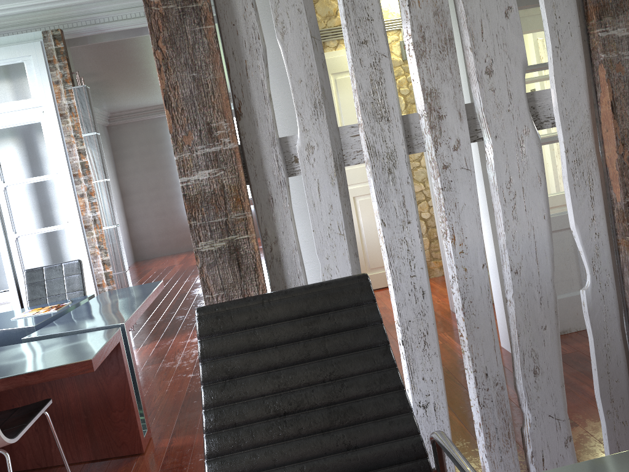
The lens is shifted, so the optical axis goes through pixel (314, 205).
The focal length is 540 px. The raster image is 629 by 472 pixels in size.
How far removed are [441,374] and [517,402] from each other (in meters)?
1.19

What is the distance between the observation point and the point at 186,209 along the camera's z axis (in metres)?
1.52

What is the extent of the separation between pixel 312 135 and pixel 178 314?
461 centimetres

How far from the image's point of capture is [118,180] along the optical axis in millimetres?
10961

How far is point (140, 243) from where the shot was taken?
437 inches

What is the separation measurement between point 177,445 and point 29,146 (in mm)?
3281

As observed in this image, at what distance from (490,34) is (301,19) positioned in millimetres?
563

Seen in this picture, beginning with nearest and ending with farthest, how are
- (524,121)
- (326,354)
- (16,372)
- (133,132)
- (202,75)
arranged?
(326,354), (202,75), (524,121), (16,372), (133,132)

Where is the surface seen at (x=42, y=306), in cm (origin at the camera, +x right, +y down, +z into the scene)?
(-193, 72, 386)

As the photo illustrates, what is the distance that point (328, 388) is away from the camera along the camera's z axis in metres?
1.25

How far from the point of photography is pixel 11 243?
4563mm

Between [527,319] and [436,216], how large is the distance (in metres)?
2.44

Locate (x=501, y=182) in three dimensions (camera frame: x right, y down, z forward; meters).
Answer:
(0.57, -0.07, 1.65)

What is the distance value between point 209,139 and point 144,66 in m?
6.40

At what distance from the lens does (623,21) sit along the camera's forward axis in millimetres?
1611

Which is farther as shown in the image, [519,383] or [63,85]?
[63,85]

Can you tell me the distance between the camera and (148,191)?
11047 millimetres

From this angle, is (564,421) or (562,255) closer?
(564,421)

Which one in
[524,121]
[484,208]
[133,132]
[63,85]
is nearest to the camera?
[524,121]

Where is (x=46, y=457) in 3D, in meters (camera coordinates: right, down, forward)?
(-1.39, 1.31, 2.83)

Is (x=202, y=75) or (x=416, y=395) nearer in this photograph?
(x=202, y=75)

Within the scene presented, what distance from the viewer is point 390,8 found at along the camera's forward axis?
509 centimetres

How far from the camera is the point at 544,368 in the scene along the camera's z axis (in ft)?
5.57
